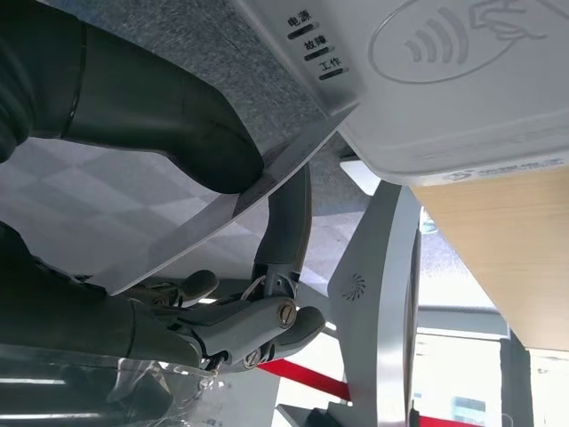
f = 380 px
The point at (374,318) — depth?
Depth: 46.3 inches.
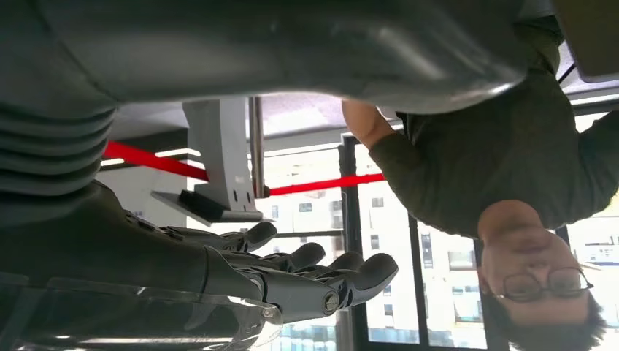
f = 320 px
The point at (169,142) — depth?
Depth: 127.7 inches.
